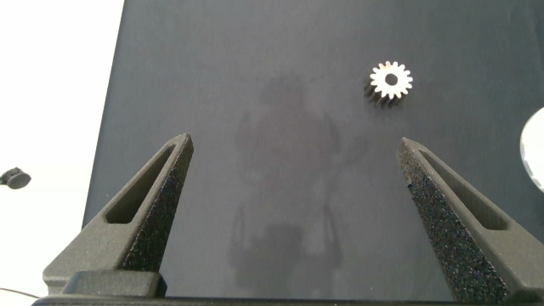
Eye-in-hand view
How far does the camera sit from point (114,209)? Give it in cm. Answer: The depth is 8.1 cm.
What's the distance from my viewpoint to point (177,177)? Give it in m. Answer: Depth: 0.105 m.
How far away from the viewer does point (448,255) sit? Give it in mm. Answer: 87 mm, roughly.
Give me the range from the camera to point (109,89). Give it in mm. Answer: Maybe 380 mm.
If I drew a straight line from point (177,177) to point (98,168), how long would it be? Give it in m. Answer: Around 0.311 m, point to point.
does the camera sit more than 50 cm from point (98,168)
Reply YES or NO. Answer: NO.
